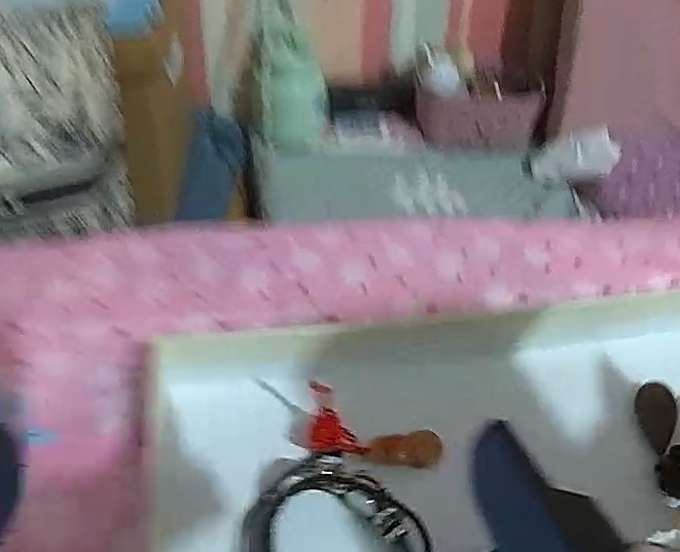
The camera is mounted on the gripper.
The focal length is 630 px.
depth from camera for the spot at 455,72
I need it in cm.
92.0
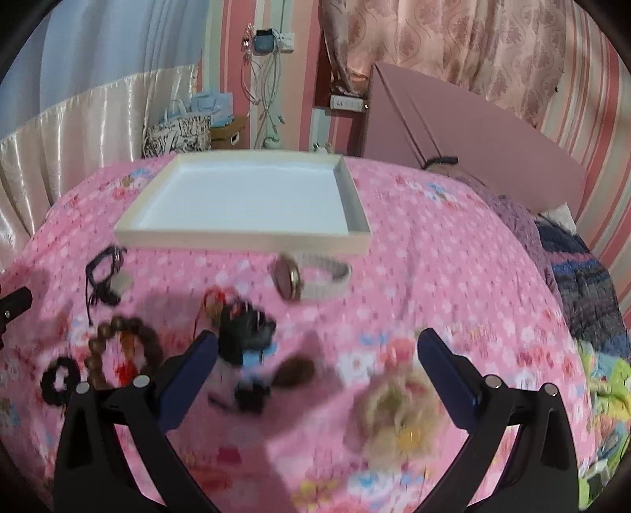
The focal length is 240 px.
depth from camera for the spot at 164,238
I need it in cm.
25.3
